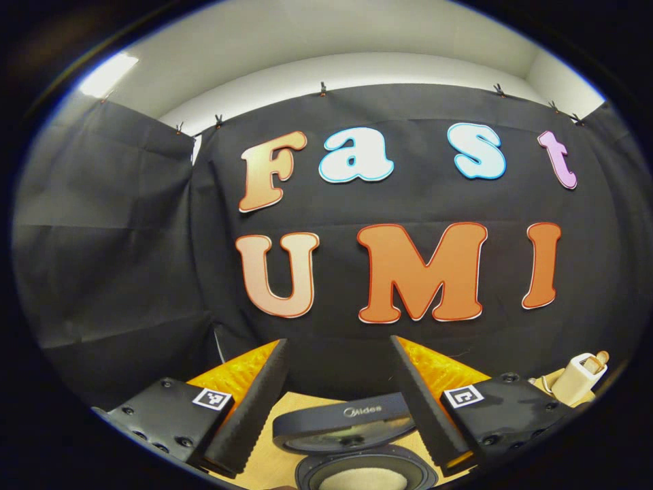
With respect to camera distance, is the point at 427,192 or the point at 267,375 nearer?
the point at 267,375

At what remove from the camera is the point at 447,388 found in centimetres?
6.9

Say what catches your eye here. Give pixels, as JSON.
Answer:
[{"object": "rice cooker", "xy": [342, 420]}, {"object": "toaster", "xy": [579, 377]}]

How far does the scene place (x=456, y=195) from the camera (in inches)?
20.66

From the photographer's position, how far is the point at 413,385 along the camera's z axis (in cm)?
8.3

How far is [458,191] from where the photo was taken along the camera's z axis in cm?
52.4

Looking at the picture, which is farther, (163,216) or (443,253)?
(163,216)

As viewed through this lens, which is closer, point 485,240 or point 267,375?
point 267,375

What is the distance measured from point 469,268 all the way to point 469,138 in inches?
18.78

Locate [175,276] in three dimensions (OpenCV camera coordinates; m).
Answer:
(-0.614, 0.142, 0.722)

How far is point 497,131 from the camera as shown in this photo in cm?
48.0

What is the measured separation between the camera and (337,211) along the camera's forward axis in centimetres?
63.4

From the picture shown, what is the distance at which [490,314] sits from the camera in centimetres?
47.4

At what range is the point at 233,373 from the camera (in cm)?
9.2

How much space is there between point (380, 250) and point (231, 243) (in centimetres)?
57.2

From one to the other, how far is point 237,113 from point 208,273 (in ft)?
2.971

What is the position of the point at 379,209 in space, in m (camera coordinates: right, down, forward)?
(0.150, -0.115, 0.592)

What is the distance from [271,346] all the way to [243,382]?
4.7 centimetres
